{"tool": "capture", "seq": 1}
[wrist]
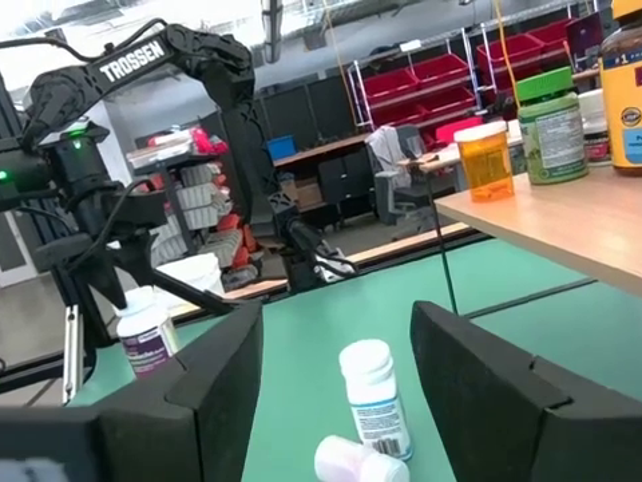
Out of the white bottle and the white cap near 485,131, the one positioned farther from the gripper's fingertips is the white cap.
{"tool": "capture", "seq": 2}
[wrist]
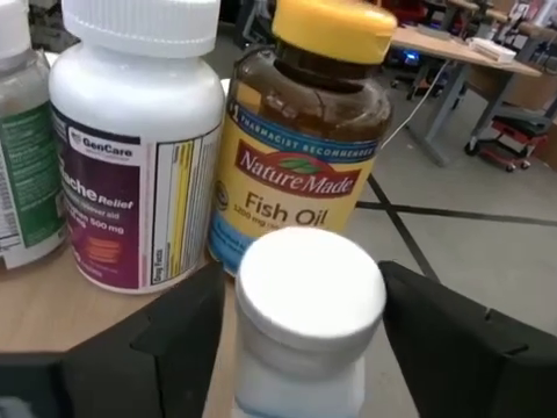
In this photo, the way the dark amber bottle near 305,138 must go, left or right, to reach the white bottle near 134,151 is left.
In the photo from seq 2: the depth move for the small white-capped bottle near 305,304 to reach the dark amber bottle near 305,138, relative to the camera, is farther
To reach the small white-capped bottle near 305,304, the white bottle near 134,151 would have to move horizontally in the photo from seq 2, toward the right.
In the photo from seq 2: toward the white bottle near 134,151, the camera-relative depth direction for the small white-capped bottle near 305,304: farther
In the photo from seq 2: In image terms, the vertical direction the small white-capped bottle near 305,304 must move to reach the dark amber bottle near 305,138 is up.
